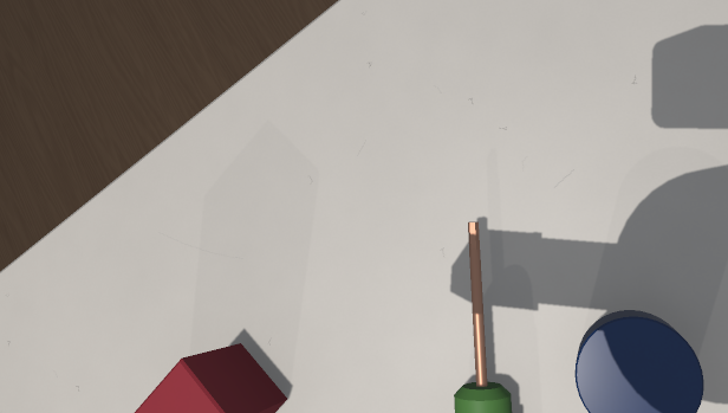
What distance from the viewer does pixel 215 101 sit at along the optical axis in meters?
0.277

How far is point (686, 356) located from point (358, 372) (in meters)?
0.118

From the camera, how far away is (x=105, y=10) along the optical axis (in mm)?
1139

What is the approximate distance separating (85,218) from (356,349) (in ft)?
0.475

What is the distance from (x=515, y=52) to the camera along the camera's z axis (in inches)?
9.07

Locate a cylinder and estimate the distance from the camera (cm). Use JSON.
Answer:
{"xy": [638, 376], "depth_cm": 18.5}

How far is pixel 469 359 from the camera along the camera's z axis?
0.750 ft

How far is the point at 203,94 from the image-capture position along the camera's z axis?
3.447ft

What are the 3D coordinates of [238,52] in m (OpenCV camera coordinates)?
(-0.207, -0.255, 1.033)

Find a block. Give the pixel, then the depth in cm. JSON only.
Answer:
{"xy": [203, 411], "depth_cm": 22.0}

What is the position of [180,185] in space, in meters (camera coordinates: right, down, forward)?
(-0.081, -0.010, 0.280)

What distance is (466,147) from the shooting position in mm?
235

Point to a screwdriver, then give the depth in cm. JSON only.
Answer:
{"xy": [481, 399], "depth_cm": 20.6}

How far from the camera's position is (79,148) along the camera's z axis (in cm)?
113.4

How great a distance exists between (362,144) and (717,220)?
0.437 ft

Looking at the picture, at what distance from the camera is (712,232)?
20.2 centimetres
